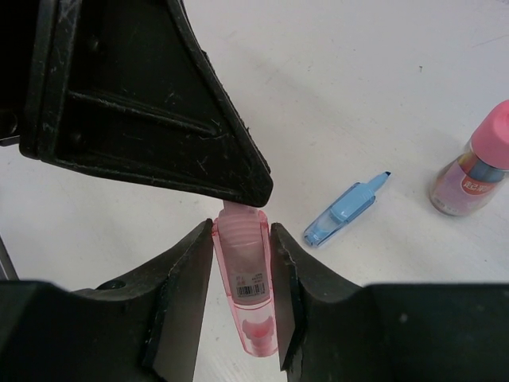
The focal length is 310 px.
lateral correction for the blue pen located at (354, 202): Right
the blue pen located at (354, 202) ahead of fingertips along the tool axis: 11 centimeters
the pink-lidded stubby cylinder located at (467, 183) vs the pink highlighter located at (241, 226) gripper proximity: The pink highlighter
